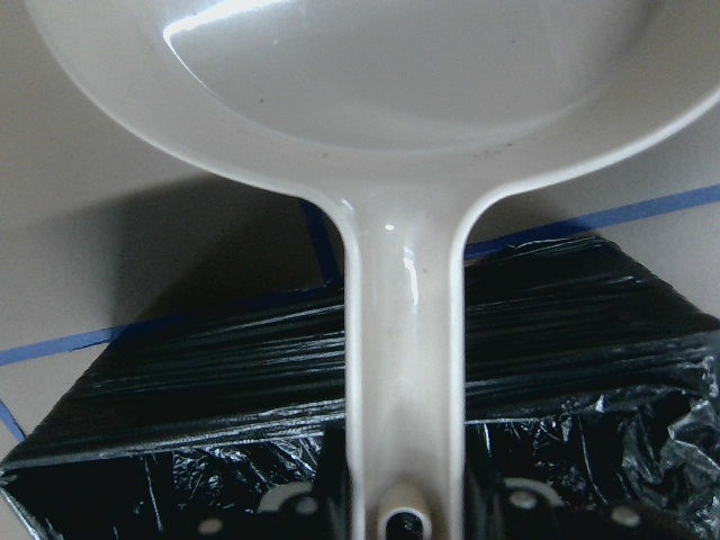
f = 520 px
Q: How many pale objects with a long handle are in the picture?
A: Just one.
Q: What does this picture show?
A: A glossy, pale object with a wide, curved top and a long handle is seen close up, with crinkled black plastic behind it and blue lines on a light surface.
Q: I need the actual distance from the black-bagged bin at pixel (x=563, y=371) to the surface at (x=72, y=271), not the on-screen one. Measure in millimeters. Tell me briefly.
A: Straight line: 255 mm.
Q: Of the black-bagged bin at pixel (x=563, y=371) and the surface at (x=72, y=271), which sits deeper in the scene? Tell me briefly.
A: Farther: the surface at (x=72, y=271)
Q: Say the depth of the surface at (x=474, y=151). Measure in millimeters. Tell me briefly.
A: 182 mm from the camera.
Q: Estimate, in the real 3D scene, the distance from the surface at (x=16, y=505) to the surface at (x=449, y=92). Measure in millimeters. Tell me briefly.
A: Roughly 254 mm in a straight line.
